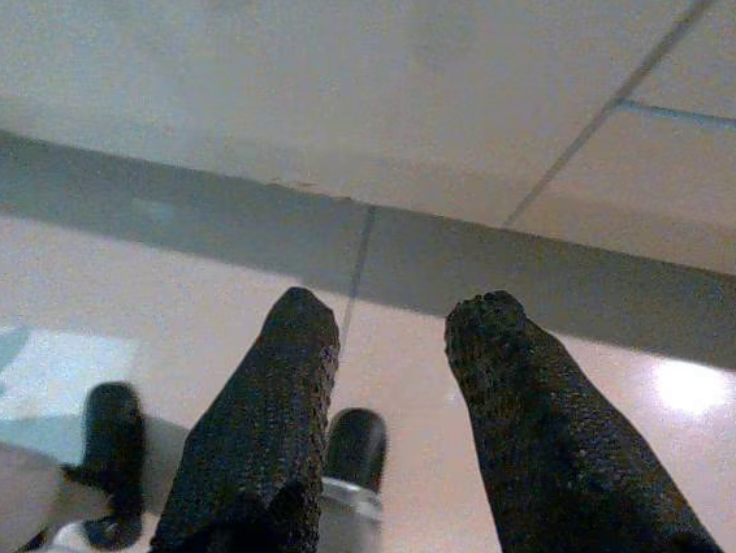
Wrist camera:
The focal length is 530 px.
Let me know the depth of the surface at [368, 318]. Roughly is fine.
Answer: The surface at [368, 318] sits 62 cm from the camera.
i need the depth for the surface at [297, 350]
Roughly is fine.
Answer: The distance from the camera to the surface at [297, 350] is 8 cm.
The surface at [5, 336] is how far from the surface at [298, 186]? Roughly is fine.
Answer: Going straight from the surface at [298, 186] to the surface at [5, 336] covers 41 cm.
